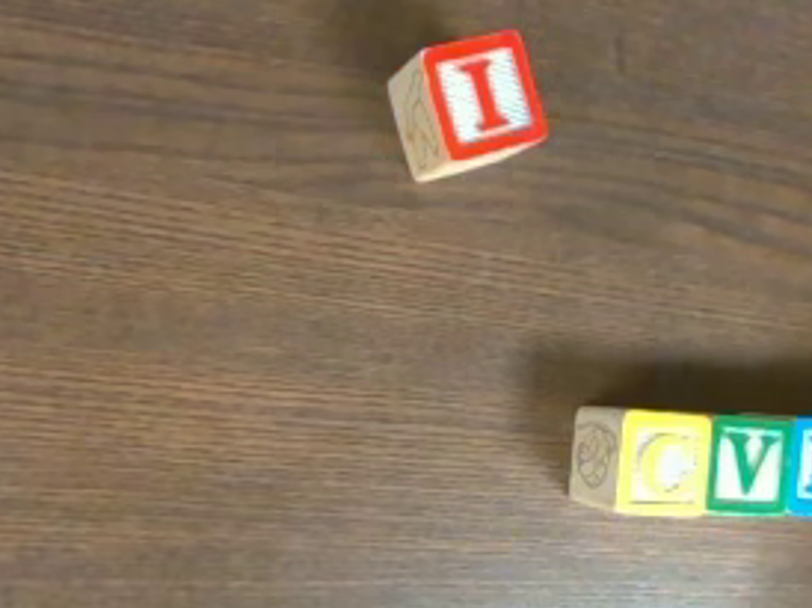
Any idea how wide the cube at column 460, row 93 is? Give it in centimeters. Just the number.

4

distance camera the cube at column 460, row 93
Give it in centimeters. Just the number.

25

